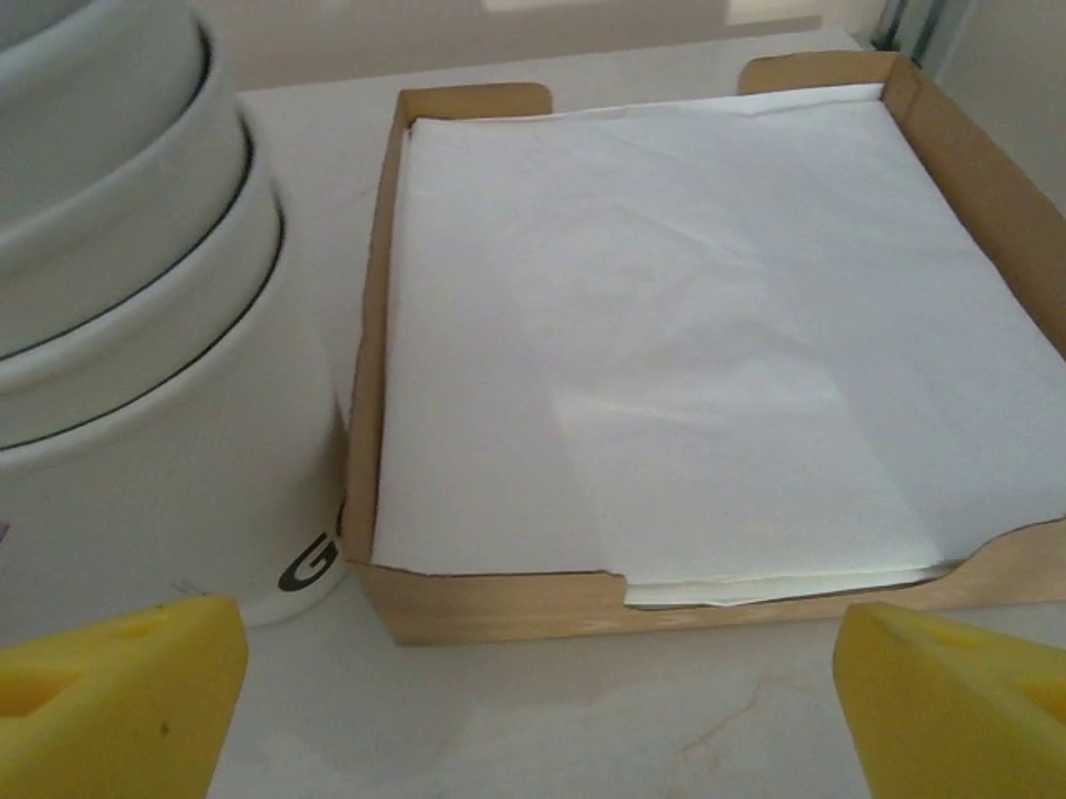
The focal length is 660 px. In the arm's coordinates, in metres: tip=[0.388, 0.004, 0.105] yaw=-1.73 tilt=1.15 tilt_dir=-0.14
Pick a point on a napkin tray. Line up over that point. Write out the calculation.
Napkin tray: pixel (485, 596)
Spot straight below the gripper: (549, 759)
Offset right in the image: about -0.013 m
Offset up in the image: about 0.026 m
Image right, in the arm's axes = (cos(yaw), sin(yaw)) = (cos(-1.73), sin(-1.73)) = (-0.159, -0.987)
Image up, in the arm's axes = (-sin(yaw), cos(yaw)) = (0.987, -0.159)
Move = offset right * image right + offset up * image up = -0.013 * (-0.159, -0.987) + 0.026 * (0.987, -0.159) = (0.028, 0.009) m
New position = tip + move = (0.388, 0.004) + (0.028, 0.009) = (0.416, 0.013) m
Distance to move = sqrt(0.028^2 + 0.009^2) = 0.029 m
Lined up before the move (within 0.02 m)? 0.029 >= 0.02, so no
